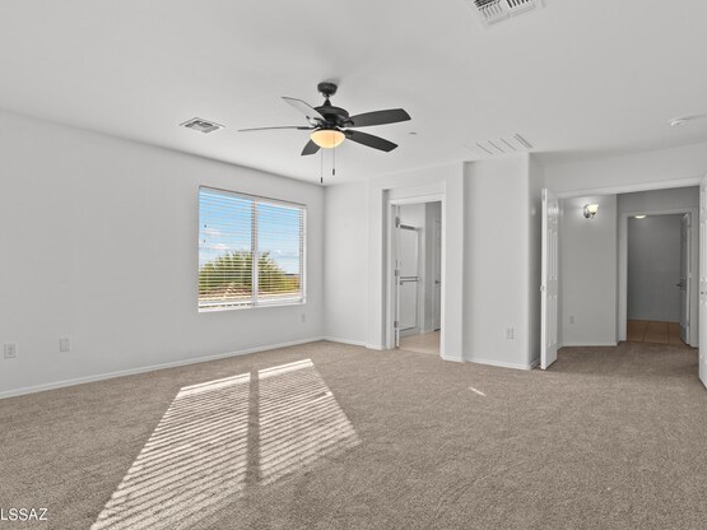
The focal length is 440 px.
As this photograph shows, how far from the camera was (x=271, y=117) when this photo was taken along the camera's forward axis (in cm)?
389

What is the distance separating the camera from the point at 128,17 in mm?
2389

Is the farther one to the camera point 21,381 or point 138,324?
point 138,324

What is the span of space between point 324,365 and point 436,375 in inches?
51.6

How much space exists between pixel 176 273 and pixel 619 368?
5204mm

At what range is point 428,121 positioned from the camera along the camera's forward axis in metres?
4.03

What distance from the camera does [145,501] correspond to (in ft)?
6.83

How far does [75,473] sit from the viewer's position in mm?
2356

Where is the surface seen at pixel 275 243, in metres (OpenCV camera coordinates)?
(-1.12, -0.30, 6.28)

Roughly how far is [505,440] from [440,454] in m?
0.53

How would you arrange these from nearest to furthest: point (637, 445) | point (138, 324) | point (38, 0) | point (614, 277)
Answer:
point (38, 0), point (637, 445), point (138, 324), point (614, 277)

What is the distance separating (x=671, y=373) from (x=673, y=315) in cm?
538

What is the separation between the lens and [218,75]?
10.1 feet

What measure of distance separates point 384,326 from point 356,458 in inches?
146

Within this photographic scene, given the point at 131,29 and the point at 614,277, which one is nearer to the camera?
the point at 131,29

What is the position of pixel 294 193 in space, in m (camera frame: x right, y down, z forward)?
(-0.88, -1.07, 6.54)

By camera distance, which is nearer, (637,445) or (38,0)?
(38,0)

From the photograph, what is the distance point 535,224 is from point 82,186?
4.99 meters

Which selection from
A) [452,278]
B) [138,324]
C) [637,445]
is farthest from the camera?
[452,278]

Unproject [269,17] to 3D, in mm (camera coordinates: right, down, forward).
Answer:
(-460, -1353, 2395)

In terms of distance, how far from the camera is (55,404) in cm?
355

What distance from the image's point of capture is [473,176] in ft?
18.0

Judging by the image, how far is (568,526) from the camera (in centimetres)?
192
